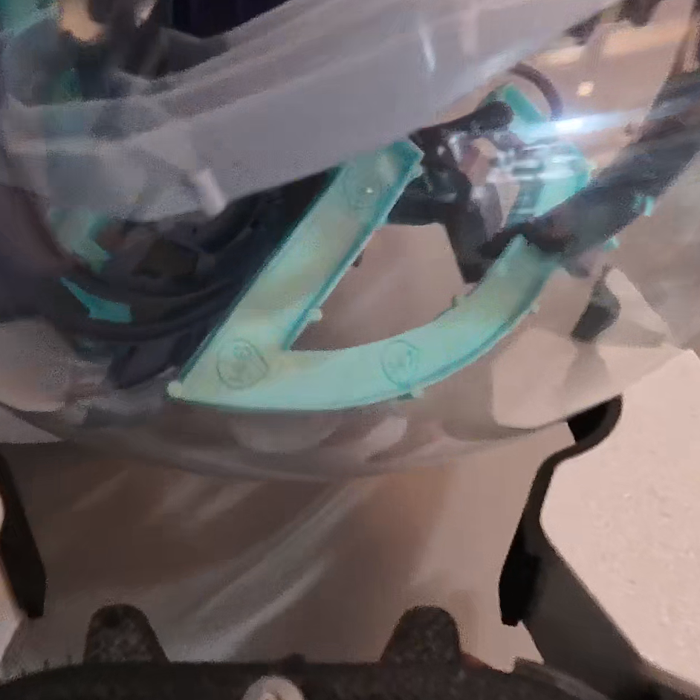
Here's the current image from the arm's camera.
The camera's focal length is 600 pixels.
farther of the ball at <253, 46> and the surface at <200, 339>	surface at <200, 339>
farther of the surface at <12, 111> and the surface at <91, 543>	surface at <91, 543>
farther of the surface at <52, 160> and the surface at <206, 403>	surface at <206, 403>
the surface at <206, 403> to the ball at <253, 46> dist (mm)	42
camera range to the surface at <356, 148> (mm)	47
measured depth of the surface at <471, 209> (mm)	56
